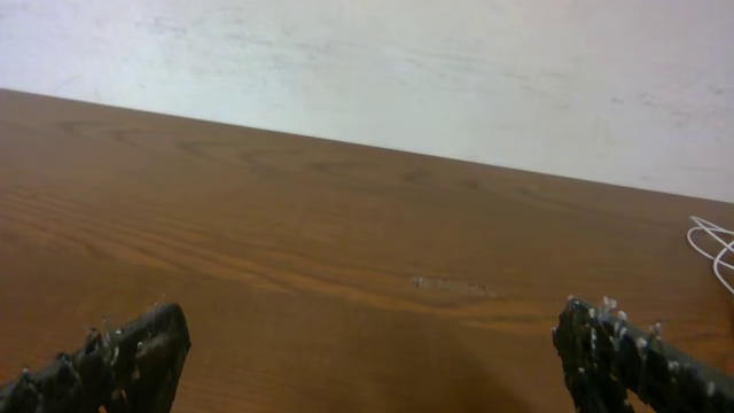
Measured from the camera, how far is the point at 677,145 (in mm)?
552

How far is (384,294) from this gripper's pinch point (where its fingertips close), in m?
0.248

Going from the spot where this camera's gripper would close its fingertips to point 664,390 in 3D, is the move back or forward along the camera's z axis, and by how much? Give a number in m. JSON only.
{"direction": "back", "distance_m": 0.032}

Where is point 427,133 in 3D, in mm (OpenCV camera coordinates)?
(102, -114, 597)

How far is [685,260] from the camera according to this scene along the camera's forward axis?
17.14 inches

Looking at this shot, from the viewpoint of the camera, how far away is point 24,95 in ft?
2.132

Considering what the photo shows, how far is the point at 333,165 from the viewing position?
0.549 m

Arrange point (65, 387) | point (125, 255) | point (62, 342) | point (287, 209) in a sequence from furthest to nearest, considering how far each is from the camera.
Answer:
1. point (287, 209)
2. point (125, 255)
3. point (62, 342)
4. point (65, 387)

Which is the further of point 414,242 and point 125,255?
point 414,242

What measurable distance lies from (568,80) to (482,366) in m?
0.440

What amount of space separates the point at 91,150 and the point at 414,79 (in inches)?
18.43

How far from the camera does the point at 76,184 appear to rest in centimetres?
43.5

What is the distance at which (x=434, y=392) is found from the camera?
26.1 cm

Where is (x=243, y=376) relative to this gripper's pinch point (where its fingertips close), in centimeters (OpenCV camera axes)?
(-8.3, 8.5, 16.2)

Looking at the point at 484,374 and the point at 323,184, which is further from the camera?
the point at 323,184

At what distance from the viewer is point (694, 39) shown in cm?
48.6

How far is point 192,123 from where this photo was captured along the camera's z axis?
625 mm

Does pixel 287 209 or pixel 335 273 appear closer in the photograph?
pixel 335 273

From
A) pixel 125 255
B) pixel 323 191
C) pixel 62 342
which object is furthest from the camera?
pixel 323 191

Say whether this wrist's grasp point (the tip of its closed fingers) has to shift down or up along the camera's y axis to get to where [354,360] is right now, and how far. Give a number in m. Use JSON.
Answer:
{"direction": "down", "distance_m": 0.082}

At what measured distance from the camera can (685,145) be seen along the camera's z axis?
551 mm

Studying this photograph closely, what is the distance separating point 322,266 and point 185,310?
0.407ft

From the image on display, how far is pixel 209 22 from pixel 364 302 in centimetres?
49.0

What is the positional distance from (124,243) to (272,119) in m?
0.330

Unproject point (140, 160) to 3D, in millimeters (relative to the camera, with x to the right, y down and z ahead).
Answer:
(-301, -60, 500)

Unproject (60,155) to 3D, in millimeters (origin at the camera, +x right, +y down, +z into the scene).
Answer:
(-402, -65, 488)

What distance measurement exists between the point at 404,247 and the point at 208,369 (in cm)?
22.0
